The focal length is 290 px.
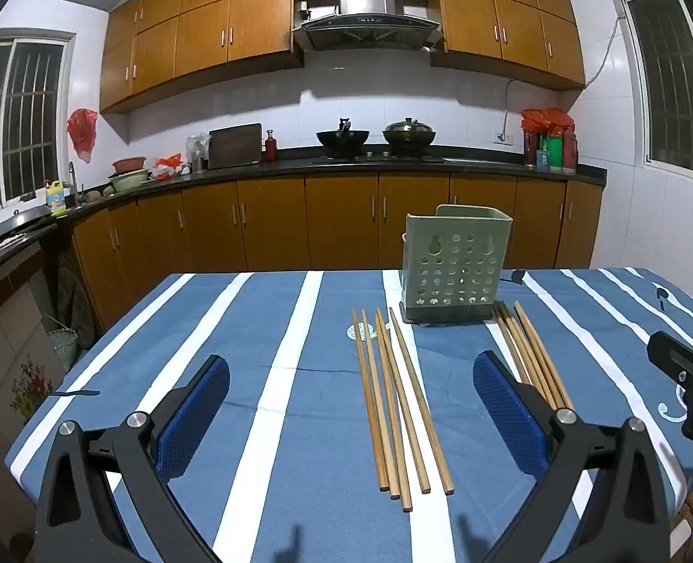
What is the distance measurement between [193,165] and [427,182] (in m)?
1.649

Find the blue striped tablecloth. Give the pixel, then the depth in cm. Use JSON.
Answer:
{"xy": [267, 343], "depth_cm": 34.4}

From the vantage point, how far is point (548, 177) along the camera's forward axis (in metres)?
1.352

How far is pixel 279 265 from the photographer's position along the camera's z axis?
1653 millimetres

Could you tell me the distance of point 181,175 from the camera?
1.764 metres

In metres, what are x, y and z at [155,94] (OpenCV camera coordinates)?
(-1.455, -1.384, 1.522)

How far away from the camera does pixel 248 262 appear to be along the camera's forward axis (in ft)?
5.421

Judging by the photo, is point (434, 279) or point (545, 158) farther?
point (545, 158)

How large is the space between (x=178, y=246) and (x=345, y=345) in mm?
1683

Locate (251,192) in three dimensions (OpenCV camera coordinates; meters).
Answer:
(-0.515, -0.474, 1.470)

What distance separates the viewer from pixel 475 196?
143.9 cm

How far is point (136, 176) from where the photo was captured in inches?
67.31

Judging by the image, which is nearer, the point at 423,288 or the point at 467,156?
the point at 423,288

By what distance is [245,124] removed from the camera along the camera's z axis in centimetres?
180.9

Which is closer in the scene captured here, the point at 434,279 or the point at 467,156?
the point at 434,279

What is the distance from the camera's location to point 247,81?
167.3 cm

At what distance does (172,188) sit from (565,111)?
2.867 m

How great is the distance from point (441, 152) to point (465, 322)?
1831 mm

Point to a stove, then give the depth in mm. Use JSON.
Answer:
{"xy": [377, 153], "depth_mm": 1592}

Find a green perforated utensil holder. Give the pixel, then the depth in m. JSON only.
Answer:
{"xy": [455, 267], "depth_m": 0.342}
